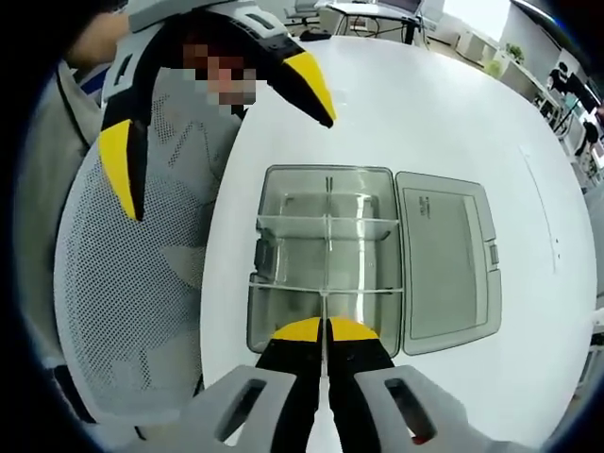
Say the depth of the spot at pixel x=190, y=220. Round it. 22 cm.
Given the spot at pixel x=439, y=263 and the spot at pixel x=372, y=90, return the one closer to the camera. The spot at pixel x=439, y=263.
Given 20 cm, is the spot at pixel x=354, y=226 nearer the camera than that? Yes.
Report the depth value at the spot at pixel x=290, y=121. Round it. 26 cm.
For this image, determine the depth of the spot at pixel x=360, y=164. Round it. 23 cm.
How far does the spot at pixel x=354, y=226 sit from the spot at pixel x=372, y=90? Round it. 29 cm.
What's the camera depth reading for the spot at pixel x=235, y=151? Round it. 25 cm.
